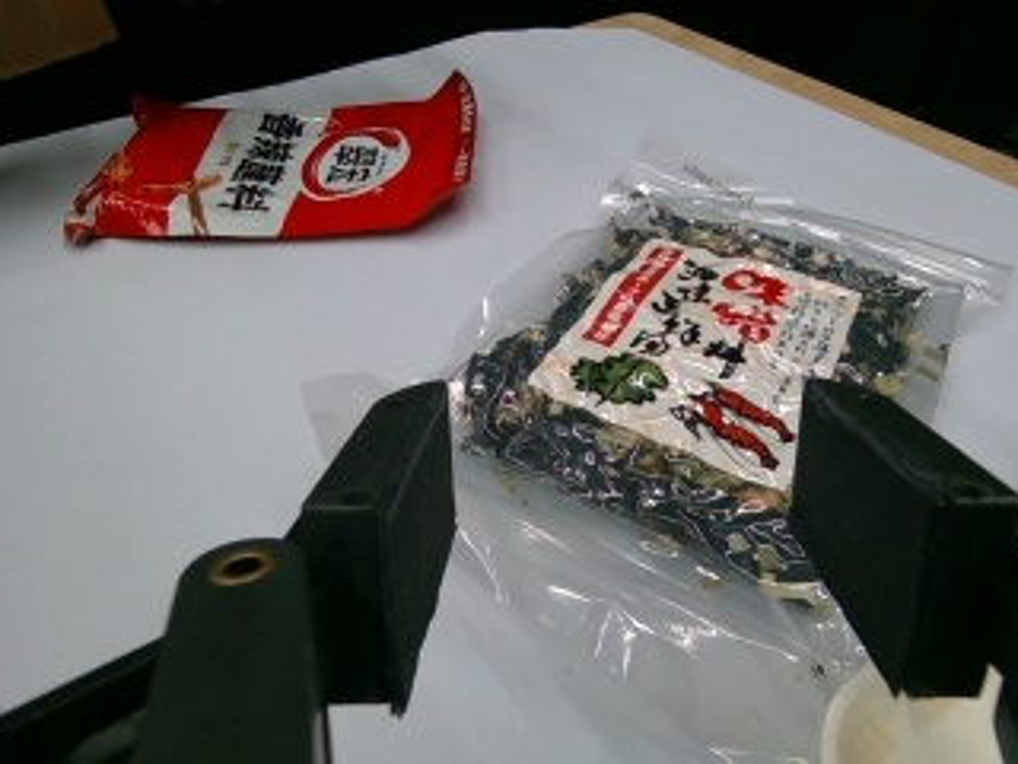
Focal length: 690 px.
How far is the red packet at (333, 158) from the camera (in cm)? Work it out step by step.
Actual size ≈ 20.3 cm
Edges: (92, 180), (472, 146)
Size in pixels = √((472 - 92)² + (180 - 146)²) = 382 px
Distance = focal length · actual size / size in pixels = 690 · 20.3 / 382 = 36.7 cm
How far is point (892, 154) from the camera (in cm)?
41.8
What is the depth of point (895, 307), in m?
0.295
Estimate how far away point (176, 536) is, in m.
0.234
